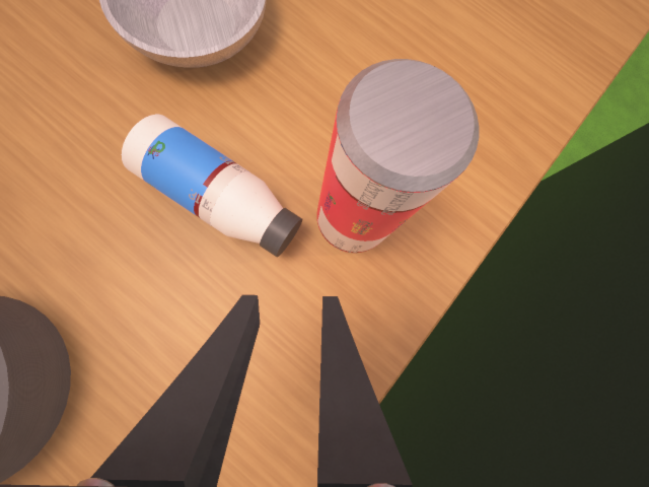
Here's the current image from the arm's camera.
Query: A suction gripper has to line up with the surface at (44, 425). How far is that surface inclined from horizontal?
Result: approximately 90°
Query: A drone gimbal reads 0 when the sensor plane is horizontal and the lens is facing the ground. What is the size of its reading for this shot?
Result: approximately 12°
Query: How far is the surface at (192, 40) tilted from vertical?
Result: approximately 90°
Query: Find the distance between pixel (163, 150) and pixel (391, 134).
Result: approximately 6 inches
